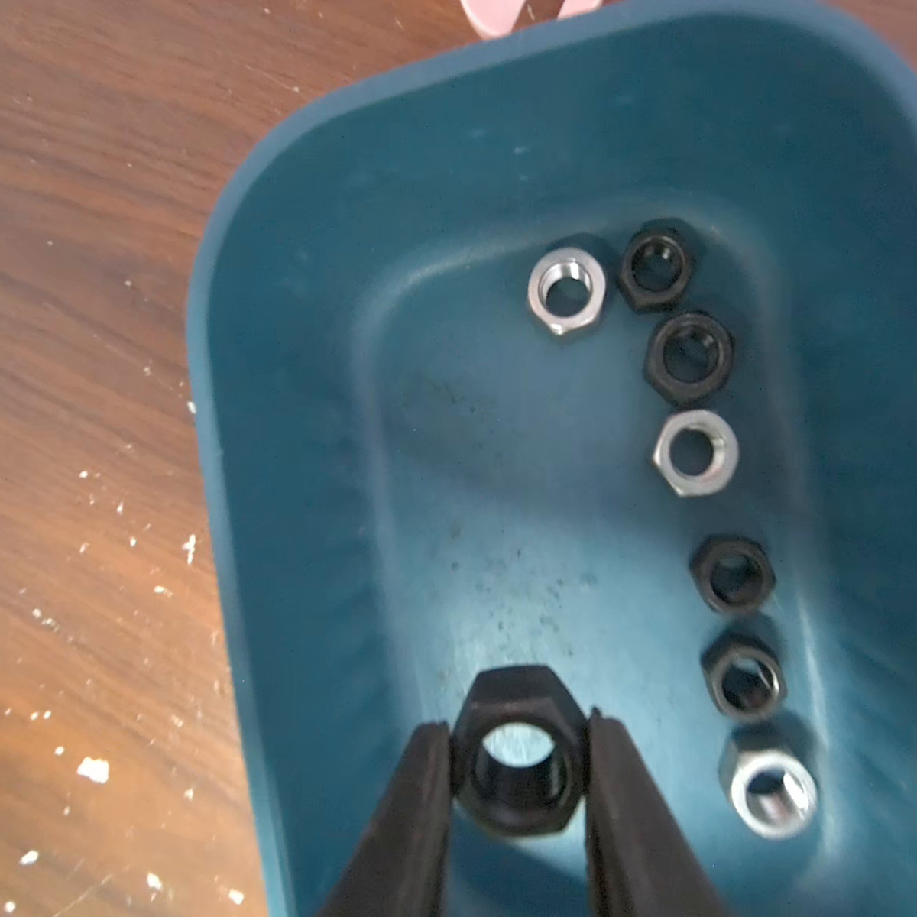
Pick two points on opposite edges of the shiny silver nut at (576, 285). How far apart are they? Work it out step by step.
Real size: about 2.5 cm
Edge pixels: (528, 303), (605, 276)
Size in the image = sqrt((605 - 528)^2 + (303 - 276)^2) = 82 px
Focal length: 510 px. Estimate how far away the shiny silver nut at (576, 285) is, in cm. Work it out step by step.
Distance from the camera = focal length * real size / size in the image = 510 * 2.5 / 82 = 15.5 cm
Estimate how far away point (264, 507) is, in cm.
13.8
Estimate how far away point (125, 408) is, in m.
0.202
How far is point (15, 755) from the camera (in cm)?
20.8
